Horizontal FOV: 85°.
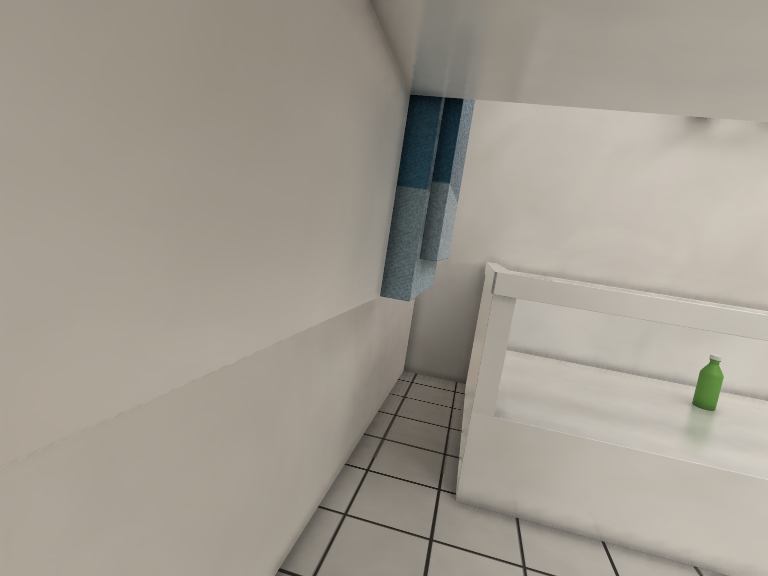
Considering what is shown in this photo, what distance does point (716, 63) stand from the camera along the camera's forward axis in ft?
1.392

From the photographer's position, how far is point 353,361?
37.71 inches

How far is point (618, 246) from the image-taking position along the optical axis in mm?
1645

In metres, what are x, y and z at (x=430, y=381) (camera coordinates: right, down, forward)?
(0.199, 0.401, 1.789)

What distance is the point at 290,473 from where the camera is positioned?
67.8 cm

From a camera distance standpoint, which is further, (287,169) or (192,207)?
(287,169)

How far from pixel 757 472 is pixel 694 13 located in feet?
3.044

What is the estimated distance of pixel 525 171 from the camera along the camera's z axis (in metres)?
1.696

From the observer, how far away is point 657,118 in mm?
1578

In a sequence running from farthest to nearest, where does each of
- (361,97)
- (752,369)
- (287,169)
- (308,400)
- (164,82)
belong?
(752,369)
(308,400)
(361,97)
(287,169)
(164,82)

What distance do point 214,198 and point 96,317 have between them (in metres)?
0.088

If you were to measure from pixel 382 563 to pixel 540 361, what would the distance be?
105.7cm

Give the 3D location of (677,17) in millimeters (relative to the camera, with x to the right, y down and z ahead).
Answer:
(253, -233, 360)

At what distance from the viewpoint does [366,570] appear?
73.0 centimetres

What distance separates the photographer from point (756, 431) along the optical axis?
45.69 inches

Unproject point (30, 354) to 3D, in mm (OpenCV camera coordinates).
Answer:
(-122, 23, 144)

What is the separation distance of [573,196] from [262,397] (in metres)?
1.540

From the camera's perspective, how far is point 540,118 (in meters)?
1.667

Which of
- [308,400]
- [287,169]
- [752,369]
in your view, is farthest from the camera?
[752,369]

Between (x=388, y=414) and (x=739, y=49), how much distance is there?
4.034ft

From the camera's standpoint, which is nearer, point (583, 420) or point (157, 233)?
point (157, 233)

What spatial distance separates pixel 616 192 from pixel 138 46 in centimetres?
179.9

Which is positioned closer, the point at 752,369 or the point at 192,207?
the point at 192,207
